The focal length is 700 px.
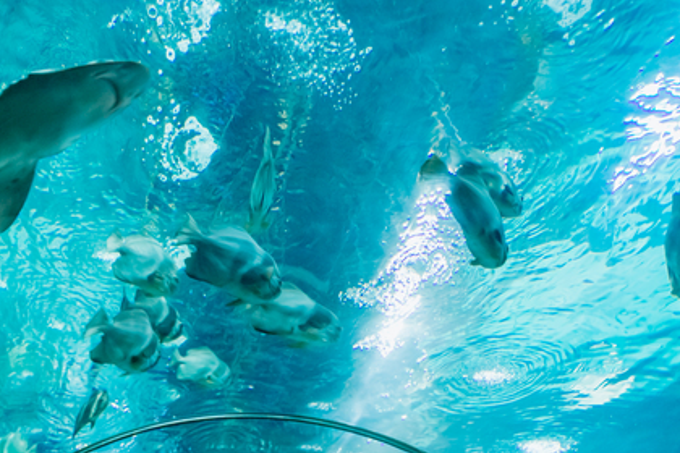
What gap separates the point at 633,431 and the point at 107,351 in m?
10.6

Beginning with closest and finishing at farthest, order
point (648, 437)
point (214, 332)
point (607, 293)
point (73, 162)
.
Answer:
1. point (73, 162)
2. point (214, 332)
3. point (607, 293)
4. point (648, 437)

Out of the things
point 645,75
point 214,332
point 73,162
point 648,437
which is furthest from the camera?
point 648,437

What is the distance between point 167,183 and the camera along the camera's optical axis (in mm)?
6019

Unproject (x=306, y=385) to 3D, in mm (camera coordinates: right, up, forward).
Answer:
(-475, -2080, 9111)

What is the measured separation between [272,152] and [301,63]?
2.74 ft

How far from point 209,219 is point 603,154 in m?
3.55

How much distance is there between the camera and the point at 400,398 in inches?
395

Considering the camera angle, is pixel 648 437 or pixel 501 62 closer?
pixel 501 62

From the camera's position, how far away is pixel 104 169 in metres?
5.72

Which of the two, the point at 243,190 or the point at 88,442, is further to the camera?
the point at 88,442

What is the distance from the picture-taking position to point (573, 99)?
255 inches

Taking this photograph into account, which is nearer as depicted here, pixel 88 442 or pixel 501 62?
pixel 501 62

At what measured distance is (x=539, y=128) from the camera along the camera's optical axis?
665 centimetres

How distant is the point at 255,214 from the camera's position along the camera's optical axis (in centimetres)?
447

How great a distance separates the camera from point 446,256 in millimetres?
7757

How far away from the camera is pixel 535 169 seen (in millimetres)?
7047

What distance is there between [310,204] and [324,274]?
38.2 inches

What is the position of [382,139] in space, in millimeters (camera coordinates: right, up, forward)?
(280, 704, 6360)

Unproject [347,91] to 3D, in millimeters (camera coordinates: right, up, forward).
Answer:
(-16, 1049, 5936)

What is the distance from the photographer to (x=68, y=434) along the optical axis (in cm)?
858

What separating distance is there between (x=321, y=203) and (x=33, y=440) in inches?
199

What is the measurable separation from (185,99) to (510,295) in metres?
4.84
